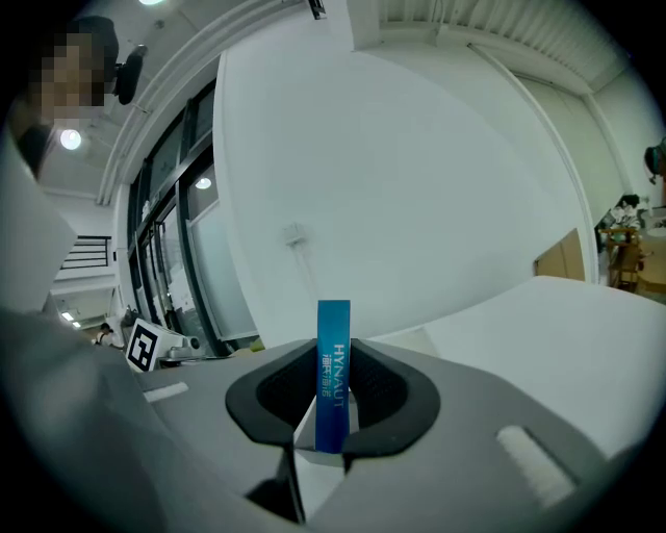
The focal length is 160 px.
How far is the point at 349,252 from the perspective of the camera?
644 mm

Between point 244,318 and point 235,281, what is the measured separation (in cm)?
31.8

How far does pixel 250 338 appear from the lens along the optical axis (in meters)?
1.24

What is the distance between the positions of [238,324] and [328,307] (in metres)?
1.48

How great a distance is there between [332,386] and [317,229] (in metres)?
0.62

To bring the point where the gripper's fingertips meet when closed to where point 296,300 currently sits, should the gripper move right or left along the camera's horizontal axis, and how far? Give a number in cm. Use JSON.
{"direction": "left", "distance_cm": 17.2}

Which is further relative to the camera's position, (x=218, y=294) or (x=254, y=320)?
(x=218, y=294)

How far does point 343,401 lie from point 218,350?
1.75 meters

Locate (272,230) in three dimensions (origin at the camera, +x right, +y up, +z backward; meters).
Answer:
(-0.299, 0.156, -0.706)

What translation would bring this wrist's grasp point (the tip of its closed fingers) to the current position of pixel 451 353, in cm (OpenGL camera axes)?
(28.8, -16.5, -19.4)

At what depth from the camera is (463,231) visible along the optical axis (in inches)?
21.69

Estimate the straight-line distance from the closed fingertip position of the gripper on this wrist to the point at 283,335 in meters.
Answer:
0.72

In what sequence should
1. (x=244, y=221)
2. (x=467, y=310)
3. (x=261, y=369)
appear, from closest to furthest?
(x=261, y=369) < (x=467, y=310) < (x=244, y=221)

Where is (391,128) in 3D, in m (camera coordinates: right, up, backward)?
(0.264, 0.634, -0.582)

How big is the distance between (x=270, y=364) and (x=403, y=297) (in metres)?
0.63

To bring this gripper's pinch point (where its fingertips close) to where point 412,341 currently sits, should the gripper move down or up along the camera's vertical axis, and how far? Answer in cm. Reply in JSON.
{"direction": "down", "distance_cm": 11.6}

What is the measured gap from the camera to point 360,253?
2.086 feet

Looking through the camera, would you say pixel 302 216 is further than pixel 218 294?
No

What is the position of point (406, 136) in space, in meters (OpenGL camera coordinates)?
(0.326, 0.583, -0.573)

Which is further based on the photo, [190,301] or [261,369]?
[190,301]

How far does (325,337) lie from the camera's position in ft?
0.34

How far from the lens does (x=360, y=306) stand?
64.2cm

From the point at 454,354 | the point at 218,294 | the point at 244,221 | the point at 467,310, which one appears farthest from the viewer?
the point at 218,294

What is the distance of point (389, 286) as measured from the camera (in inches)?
24.33

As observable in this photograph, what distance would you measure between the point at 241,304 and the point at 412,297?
126.3cm

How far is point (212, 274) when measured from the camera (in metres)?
1.26

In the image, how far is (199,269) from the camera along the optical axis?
4.200 ft
